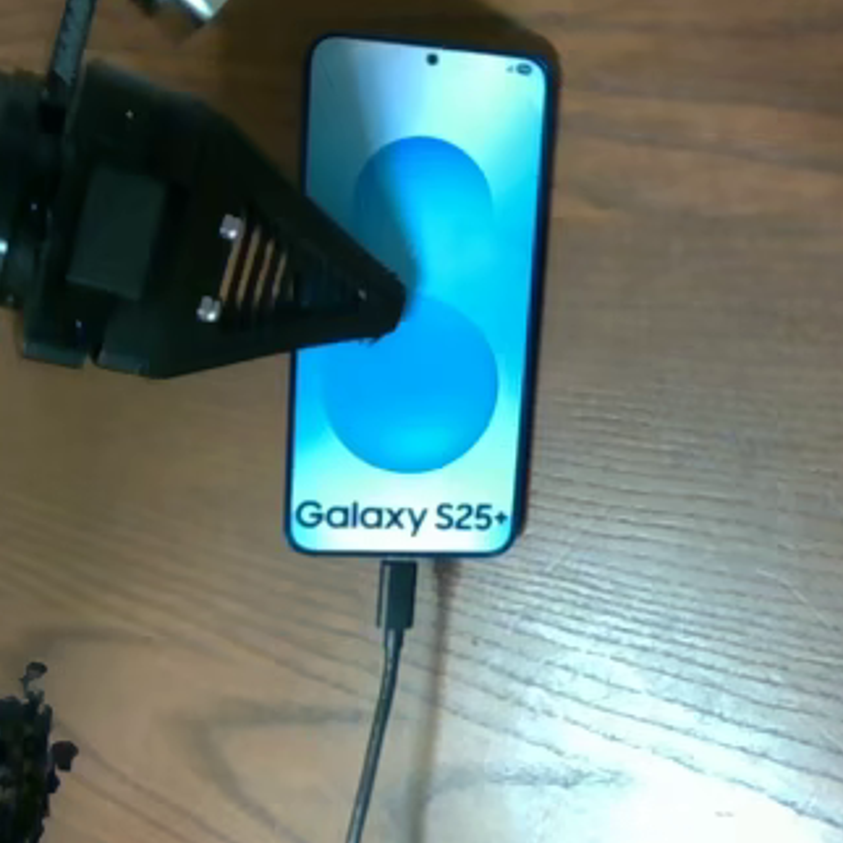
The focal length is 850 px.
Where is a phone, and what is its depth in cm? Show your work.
Position in the image: (428, 132)
Endpoints: (407, 553), (433, 45)
Size in the image = √((433 - 407)² + (553 - 45)²) = 509 px
Actual size ≈ 15.8 cm
Depth = focal length × actual size / size in the image = 850 × 15.8 / 509 = 26.4 cm
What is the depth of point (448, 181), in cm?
26.0
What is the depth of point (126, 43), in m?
0.335
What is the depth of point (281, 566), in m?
0.329
